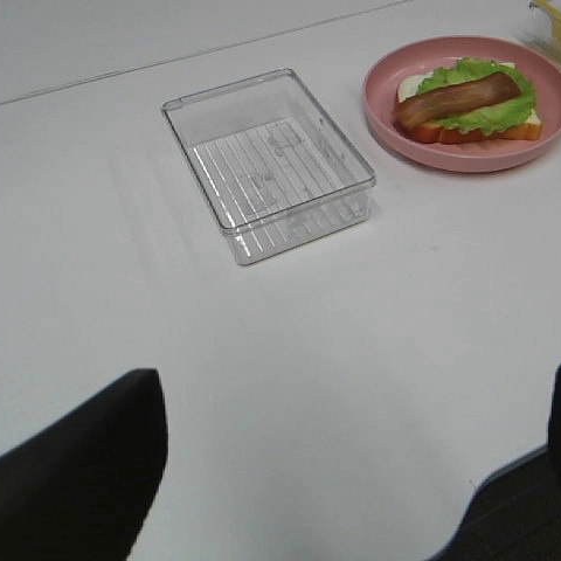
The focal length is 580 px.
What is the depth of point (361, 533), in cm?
33.5
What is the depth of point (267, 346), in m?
0.420
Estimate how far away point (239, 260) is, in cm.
46.9
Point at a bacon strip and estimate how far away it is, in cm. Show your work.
Position in the image: (461, 98)
Edges: (395, 116), (514, 82)
Span in the image = sqrt((514 - 395)**2 + (116 - 82)**2) = 124 px
Physical span ~ 12.0 cm
Distance = focal length * physical span / span in the image = 580 * 12.0 / 124 = 56.1 cm
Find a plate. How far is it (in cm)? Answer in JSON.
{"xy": [420, 57], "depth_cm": 63.7}
